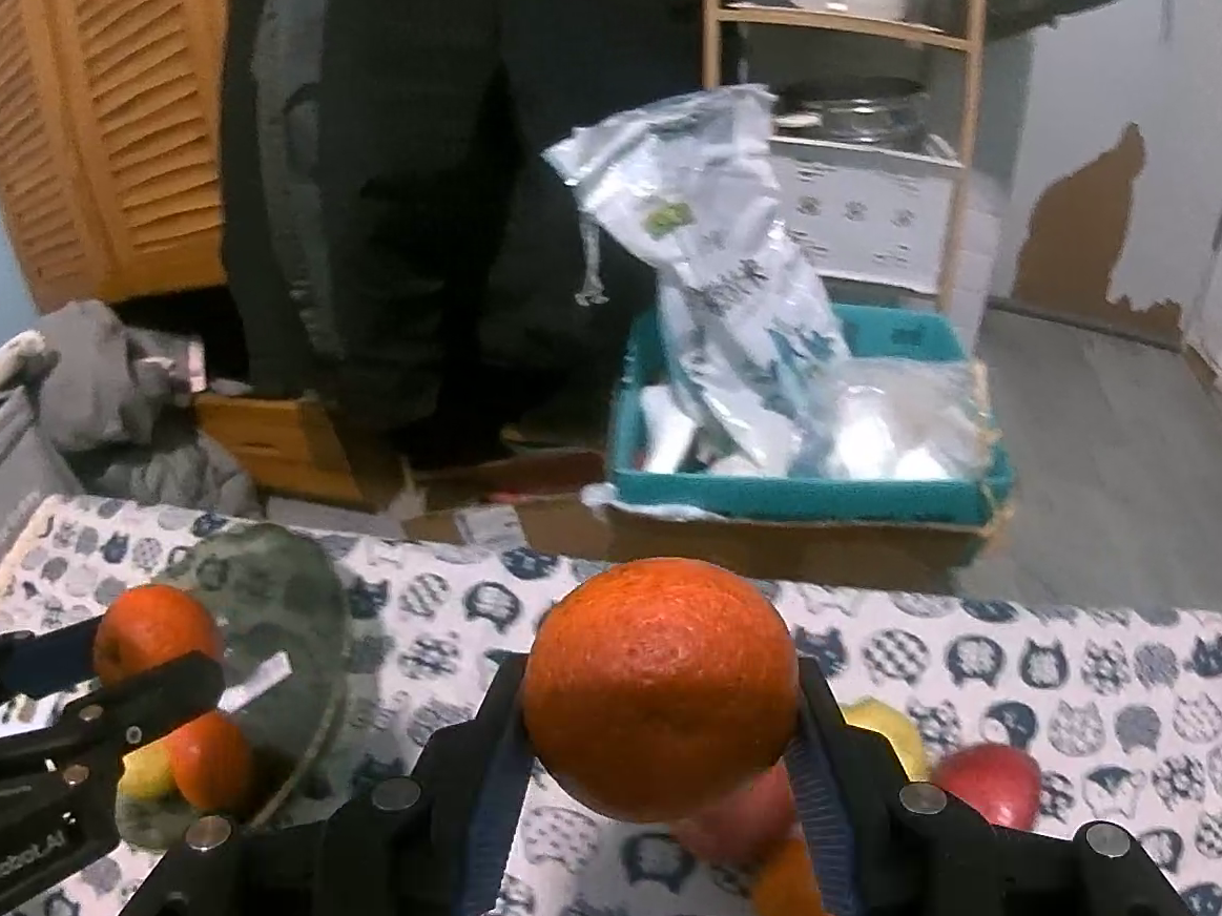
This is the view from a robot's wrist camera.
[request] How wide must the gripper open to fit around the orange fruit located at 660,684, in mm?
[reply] That'd be about 44 mm.
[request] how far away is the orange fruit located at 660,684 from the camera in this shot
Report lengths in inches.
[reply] Close to 3.6 in.
